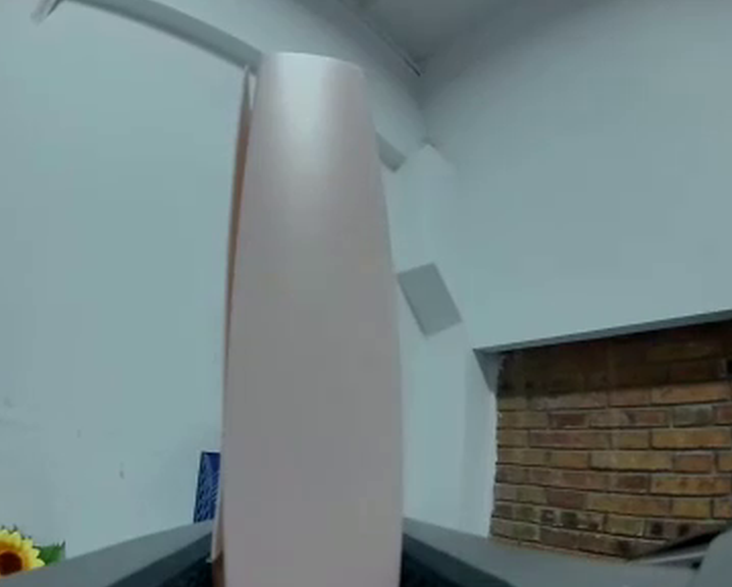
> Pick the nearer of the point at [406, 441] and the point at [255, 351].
point at [255, 351]
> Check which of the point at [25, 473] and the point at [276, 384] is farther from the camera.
point at [25, 473]
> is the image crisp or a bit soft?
A bit soft
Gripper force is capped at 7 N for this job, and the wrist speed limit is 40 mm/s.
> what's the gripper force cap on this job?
The gripper force is capped at 7 N.
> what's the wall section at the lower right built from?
Brick
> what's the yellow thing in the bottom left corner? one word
Sunflower
